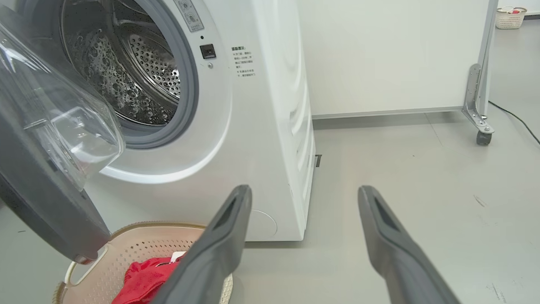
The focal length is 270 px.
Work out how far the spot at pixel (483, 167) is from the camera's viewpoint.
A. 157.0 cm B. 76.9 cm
B.
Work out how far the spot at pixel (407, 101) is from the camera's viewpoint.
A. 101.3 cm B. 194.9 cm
A.
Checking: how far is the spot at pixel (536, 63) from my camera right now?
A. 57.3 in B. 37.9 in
A.
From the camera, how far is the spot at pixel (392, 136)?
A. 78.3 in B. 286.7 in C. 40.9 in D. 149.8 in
C.
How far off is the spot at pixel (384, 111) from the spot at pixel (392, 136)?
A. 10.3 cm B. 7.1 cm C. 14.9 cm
A.
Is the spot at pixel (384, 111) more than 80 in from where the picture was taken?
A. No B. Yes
A.
